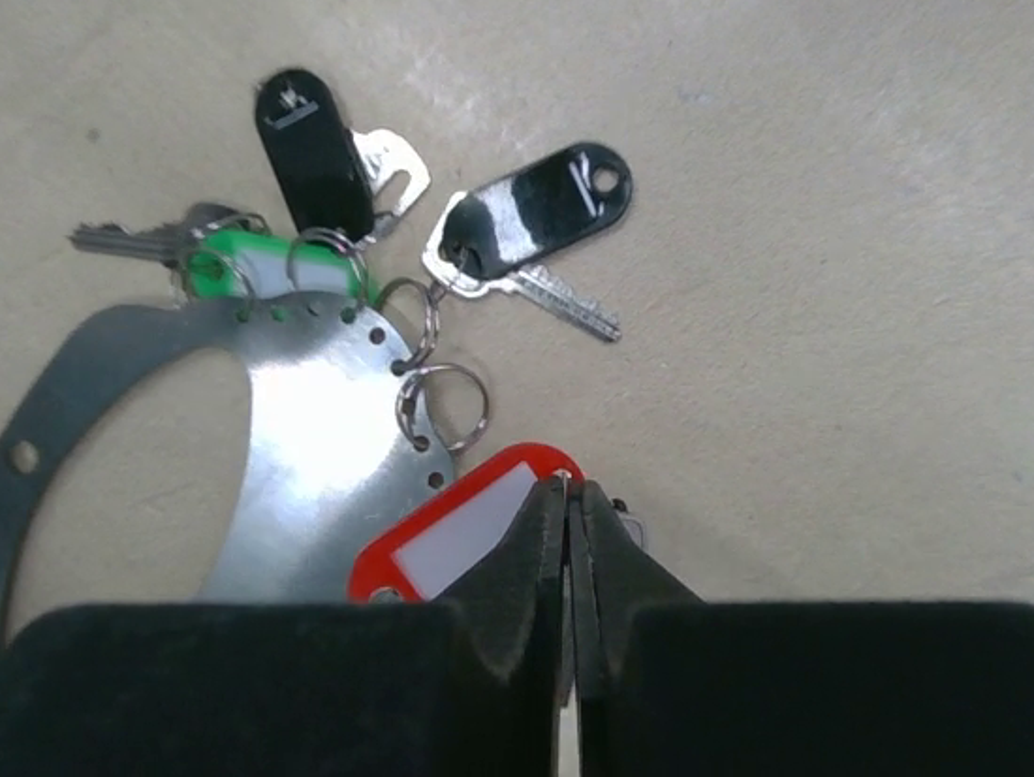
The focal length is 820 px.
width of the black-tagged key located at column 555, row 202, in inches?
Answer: 0.9 in or so.
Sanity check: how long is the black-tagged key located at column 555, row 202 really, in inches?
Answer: Around 2.0 in, longest side.
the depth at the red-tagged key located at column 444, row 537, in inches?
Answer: That's 5.9 in.
